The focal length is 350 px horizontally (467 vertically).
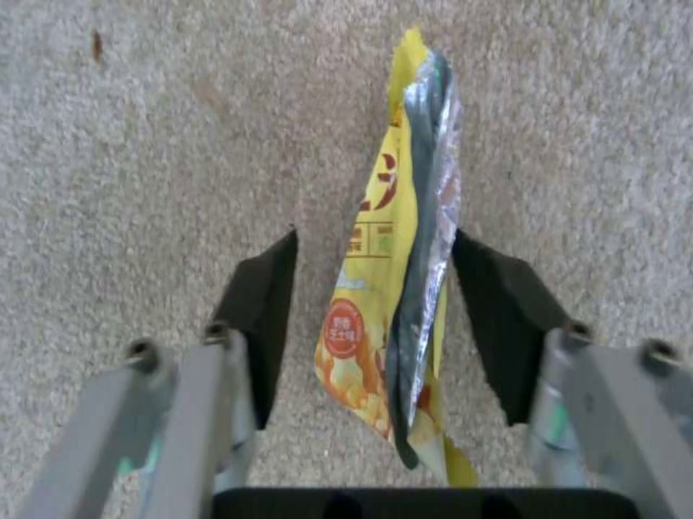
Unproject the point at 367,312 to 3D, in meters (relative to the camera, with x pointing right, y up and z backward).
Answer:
(0.007, -0.014, -0.121)

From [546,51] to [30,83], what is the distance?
21.0 centimetres

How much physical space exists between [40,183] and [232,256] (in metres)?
0.089

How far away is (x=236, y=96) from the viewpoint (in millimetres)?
138

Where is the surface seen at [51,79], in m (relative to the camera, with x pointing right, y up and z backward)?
(-0.126, 0.057, -0.146)

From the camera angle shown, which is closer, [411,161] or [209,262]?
[411,161]

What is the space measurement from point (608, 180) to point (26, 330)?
0.793 ft

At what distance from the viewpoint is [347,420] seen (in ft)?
0.452

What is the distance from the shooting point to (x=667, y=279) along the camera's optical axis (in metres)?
0.125

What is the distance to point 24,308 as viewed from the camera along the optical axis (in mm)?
150

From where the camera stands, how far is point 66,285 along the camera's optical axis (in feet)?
0.484

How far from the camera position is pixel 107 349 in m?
0.146

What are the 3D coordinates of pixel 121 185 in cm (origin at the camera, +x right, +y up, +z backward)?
(-9.4, 2.3, -14.4)

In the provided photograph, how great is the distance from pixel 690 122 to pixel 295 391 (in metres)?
0.164

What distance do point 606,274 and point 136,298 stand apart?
0.185 m

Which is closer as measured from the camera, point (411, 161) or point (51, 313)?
point (411, 161)

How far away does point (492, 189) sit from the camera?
0.428 ft

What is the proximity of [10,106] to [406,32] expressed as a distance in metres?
0.168

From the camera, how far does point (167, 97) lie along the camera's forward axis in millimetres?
141

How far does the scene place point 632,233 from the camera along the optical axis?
12.6 centimetres
